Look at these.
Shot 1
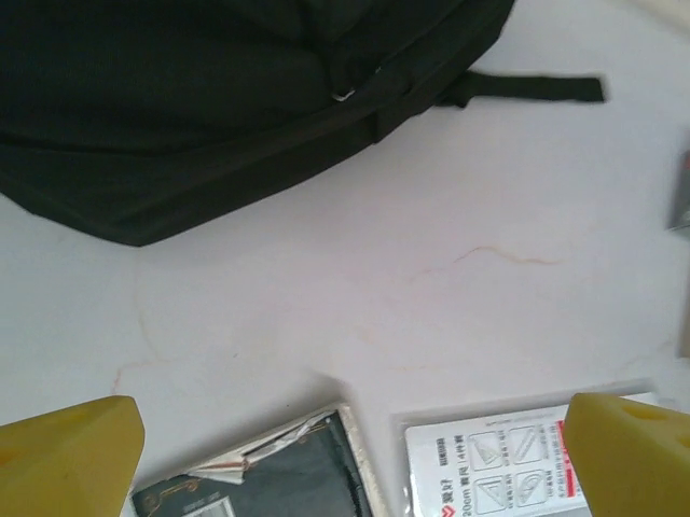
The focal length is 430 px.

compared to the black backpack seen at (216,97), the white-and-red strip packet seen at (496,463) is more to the right in this shot.
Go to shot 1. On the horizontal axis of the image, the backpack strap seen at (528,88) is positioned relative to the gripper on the right.
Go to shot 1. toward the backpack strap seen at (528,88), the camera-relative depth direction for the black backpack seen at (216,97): farther
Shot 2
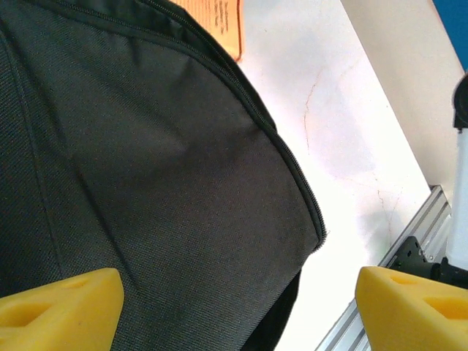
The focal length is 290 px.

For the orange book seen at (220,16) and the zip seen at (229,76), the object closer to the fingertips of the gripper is the zip.
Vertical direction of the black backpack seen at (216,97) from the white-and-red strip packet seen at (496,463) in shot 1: up
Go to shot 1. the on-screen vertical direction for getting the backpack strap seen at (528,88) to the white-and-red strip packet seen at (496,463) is down
